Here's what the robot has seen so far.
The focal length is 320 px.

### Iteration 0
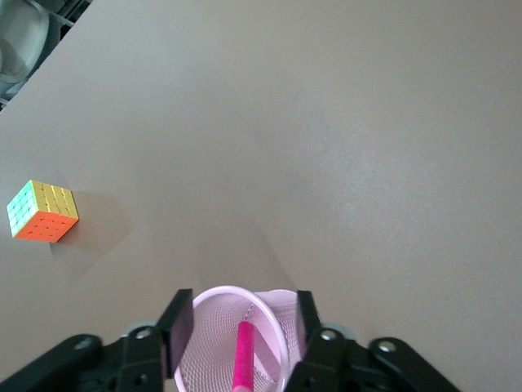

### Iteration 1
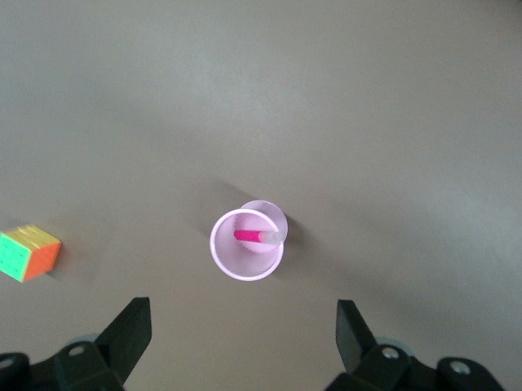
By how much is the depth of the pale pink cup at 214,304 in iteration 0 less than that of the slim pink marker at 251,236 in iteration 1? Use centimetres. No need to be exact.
17 cm

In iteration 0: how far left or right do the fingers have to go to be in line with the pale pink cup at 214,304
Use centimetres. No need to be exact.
left 3 cm

